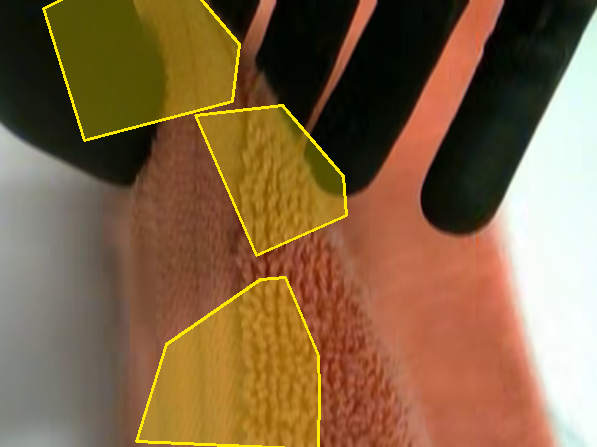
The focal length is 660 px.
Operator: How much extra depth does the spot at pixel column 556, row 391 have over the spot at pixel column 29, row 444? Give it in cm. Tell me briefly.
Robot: Just about 12.3 centimetres.
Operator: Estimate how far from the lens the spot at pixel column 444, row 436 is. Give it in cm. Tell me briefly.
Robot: Somewhere near 21.0 centimetres.
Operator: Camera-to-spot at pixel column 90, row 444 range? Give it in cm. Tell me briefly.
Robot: Depth: 16.0 centimetres.
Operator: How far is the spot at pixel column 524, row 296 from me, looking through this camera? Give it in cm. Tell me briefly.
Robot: Roughly 29.3 centimetres.
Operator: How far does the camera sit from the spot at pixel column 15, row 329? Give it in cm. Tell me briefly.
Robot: Maybe 16.1 centimetres.
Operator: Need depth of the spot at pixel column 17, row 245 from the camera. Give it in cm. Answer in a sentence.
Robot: The spot at pixel column 17, row 245 sits about 17.0 centimetres away.
